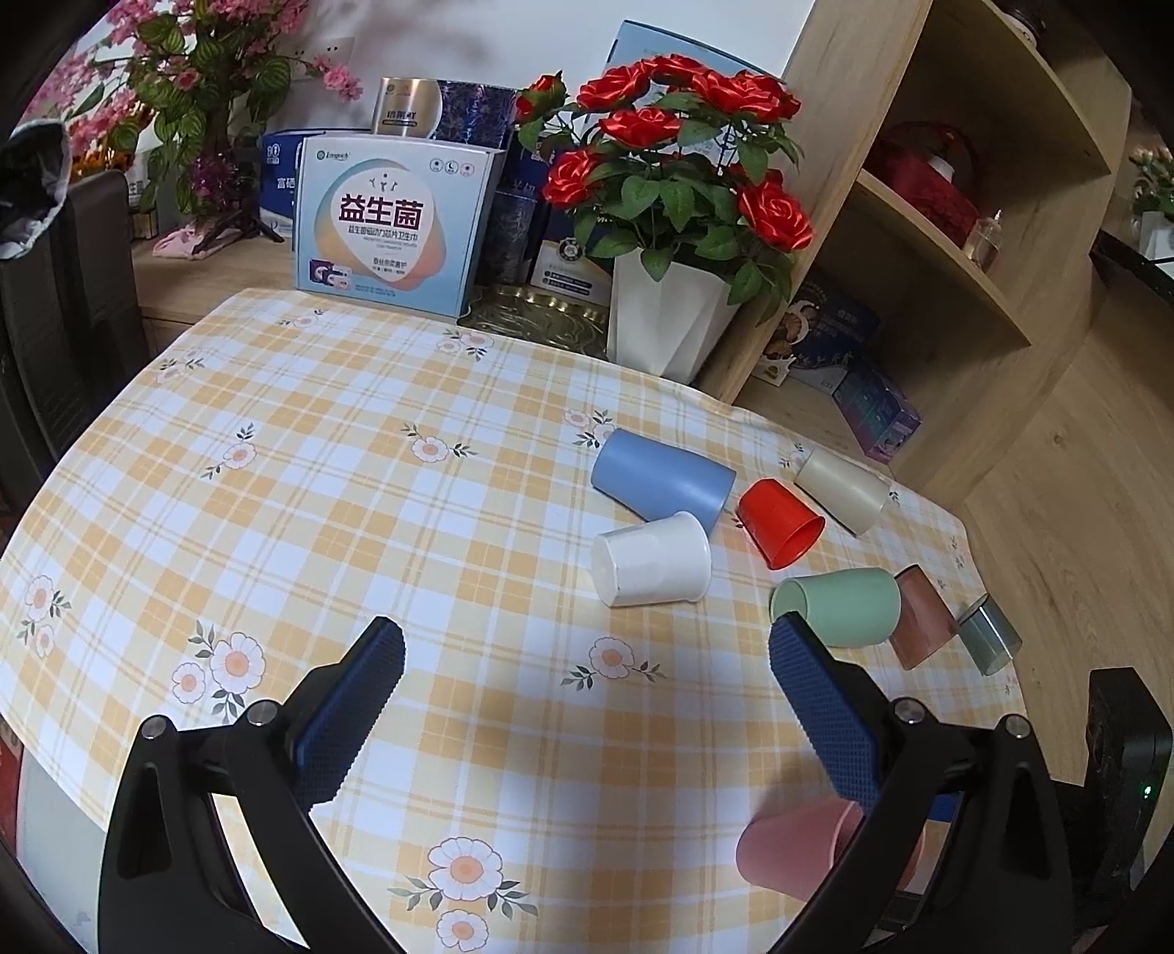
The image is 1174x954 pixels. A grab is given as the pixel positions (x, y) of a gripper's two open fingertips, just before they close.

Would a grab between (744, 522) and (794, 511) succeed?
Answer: Yes

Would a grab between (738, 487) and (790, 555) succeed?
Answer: Yes

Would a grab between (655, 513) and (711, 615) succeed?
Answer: Yes

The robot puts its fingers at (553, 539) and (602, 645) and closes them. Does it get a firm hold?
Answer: No

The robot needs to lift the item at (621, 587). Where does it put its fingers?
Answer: [[623, 514], [681, 619]]

